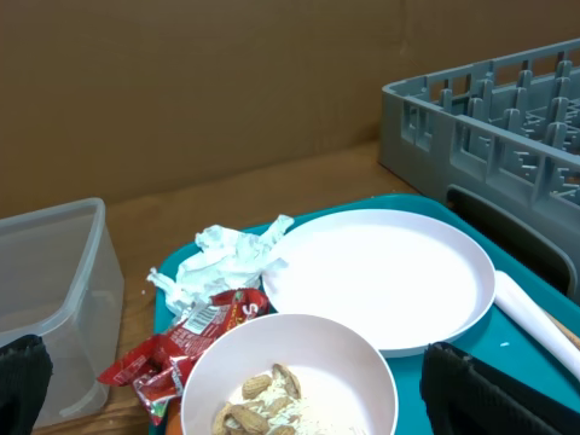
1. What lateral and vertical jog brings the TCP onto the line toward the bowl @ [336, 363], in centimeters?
right by 6.5 cm, down by 12.5 cm
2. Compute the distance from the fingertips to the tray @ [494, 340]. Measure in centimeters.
25.7 cm
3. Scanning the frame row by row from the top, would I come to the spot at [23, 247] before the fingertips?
yes
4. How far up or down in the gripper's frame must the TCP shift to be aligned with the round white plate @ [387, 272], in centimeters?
down by 12.5 cm
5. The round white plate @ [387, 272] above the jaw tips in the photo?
yes
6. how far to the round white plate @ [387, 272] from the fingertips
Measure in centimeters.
28.8 cm
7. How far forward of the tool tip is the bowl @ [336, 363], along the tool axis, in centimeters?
11.7 cm
